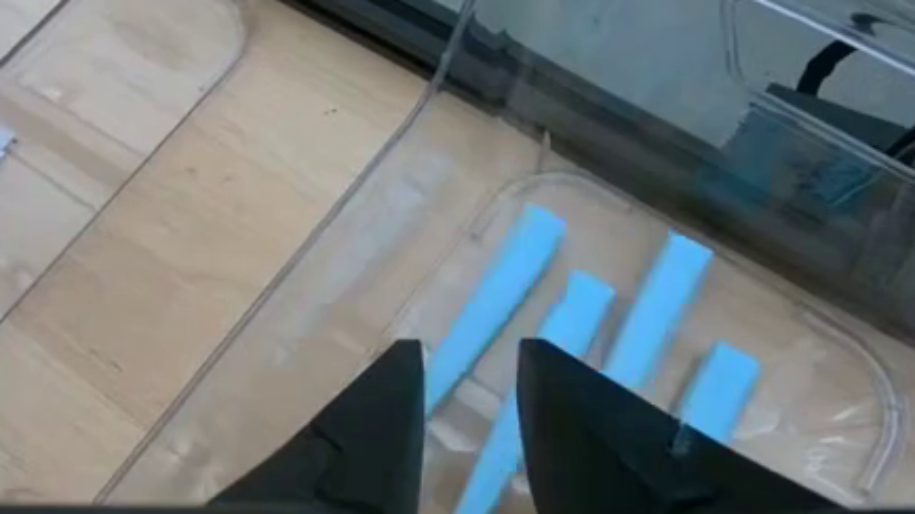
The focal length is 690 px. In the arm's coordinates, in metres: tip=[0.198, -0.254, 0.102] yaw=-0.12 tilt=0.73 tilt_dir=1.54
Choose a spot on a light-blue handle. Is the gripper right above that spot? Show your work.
Light-blue handle: pixel (517, 268)
Spot straight below the gripper: (464, 436)
Offset right in the image ≈ 0.019 m
Offset up in the image ≈ 0.053 m
Image right, in the arm's axes = (cos(yaw), sin(yaw)) = (cos(-0.12), sin(-0.12)) = (0.993, -0.120)
Image up, in the arm's axes = (-sin(yaw), cos(yaw)) = (0.120, 0.993)
Move = offset right × image right + offset up × image up = 0.019 × (0.993, -0.120) + 0.053 × (0.120, 0.993) = (0.025, 0.050) m
Target = tip + move = (0.198, -0.254) + (0.025, 0.050) = (0.223, -0.204) m
Distance to move = √(0.025² + 0.050²) = 0.056 m
Lined up (within 0.02 m)? 0.056 ≥ 0.02, so no
